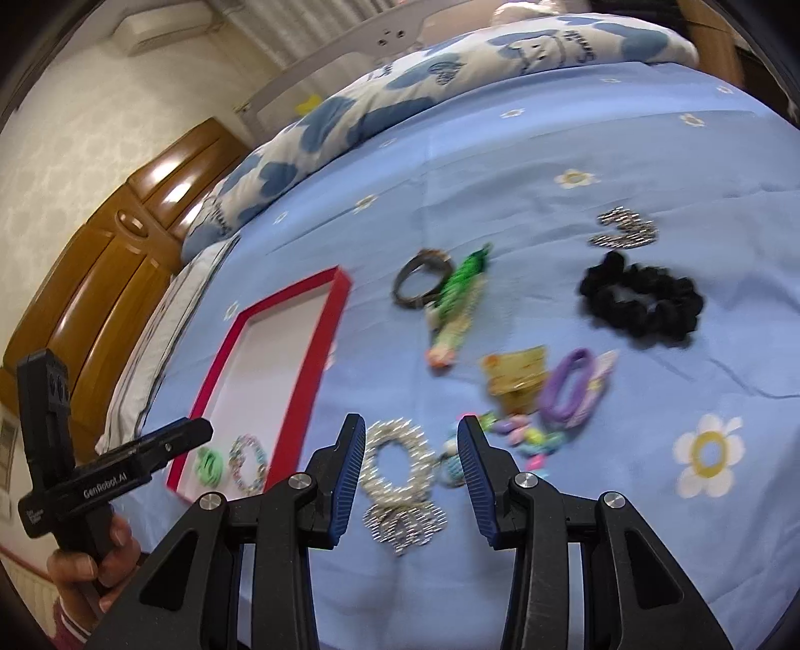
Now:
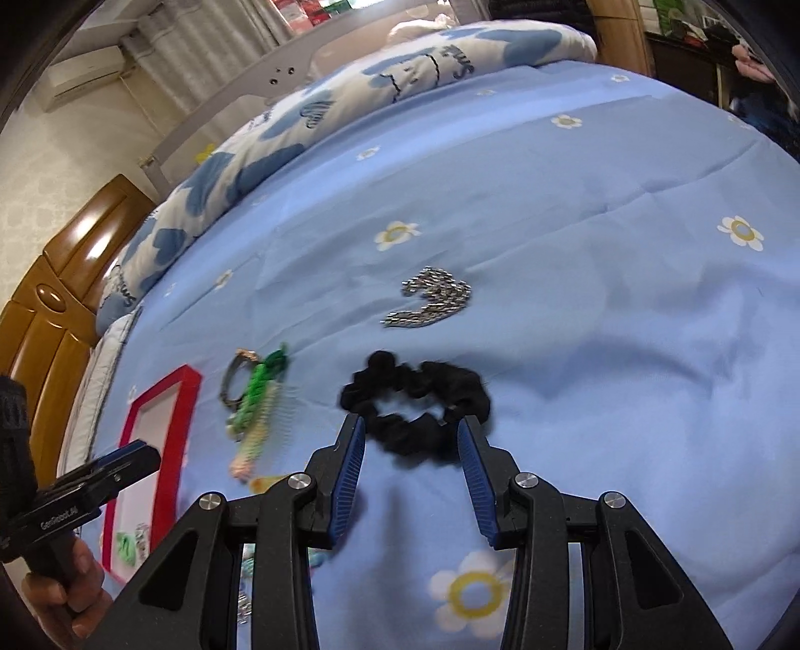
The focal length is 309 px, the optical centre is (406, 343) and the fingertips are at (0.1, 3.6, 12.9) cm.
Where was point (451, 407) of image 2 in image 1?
[678, 298]
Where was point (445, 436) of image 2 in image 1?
[680, 318]
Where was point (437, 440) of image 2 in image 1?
[675, 320]
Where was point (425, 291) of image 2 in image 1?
[618, 224]
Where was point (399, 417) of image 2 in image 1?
[638, 303]
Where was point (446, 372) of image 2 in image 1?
[669, 276]
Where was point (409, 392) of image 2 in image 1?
[636, 289]
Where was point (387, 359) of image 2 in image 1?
[618, 260]
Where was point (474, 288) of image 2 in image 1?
[660, 228]
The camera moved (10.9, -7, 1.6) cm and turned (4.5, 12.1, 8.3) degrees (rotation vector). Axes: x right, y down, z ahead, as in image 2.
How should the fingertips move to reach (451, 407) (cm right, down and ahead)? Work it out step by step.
Match in image 1: (678, 298)
Lens distortion: too large to triangulate
Depth ≈ 15.3 cm
Right of the camera = (x - centre x) * depth / focal length = (451 - 406) * 15.3 / 309 = 2.2 cm
Down from the camera = (y - centre y) * depth / focal length = (407 - 343) * 15.3 / 309 = 3.2 cm
Offset = (right, down, depth) - fingertips = (2.2, 3.2, 15.3) - (0.1, 3.6, 12.9) = (2.1, -0.4, 2.4) cm
Is that point where the fingertips would close? no
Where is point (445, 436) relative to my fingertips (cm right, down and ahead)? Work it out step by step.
Match in image 1: (680, 318)
Lens distortion: too large to triangulate
Depth ≈ 14.6 cm
Right of the camera ≈ 1.9 cm
Down from the camera ≈ 4.6 cm
Offset = (right, down, depth) - fingertips = (1.9, 4.6, 14.6) - (0.1, 3.6, 12.9) = (1.8, 1.0, 1.7) cm
Is that point where the fingertips would close? maybe
